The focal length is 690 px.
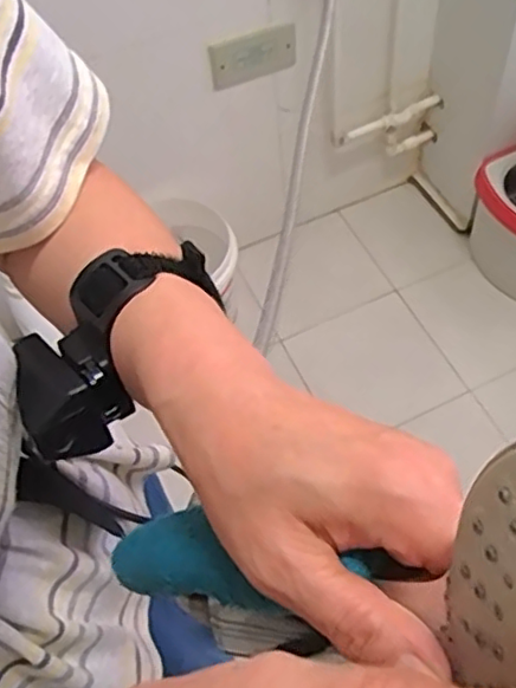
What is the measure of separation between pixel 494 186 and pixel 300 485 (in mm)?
1389

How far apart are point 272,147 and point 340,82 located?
0.20m

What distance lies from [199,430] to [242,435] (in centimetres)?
1.7

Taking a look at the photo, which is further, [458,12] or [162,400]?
[458,12]

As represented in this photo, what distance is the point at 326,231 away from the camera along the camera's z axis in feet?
5.76

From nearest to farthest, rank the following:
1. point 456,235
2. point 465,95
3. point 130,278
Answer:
point 130,278
point 465,95
point 456,235

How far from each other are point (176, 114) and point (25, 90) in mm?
1101

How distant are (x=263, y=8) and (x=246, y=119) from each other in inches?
9.70

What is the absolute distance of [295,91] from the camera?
57.57 inches

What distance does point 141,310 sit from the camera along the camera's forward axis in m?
0.28

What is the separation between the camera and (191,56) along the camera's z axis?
1.28 meters

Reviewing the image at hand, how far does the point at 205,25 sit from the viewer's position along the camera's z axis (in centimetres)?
125.2

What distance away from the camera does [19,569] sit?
34.2 centimetres

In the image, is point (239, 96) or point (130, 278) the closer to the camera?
point (130, 278)

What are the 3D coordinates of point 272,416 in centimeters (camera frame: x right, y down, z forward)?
(0.5, 2.3, 21.6)

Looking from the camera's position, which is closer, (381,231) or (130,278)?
(130,278)

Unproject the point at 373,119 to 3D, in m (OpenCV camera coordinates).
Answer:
(0.262, -0.508, 1.542)

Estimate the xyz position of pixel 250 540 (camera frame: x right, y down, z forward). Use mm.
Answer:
(-2, 57, 204)

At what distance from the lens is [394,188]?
1.76 m

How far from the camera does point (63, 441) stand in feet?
0.94

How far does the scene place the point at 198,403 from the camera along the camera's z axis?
233 mm

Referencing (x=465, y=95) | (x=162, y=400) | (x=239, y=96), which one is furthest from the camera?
(x=465, y=95)

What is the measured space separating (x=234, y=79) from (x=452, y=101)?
0.55 meters
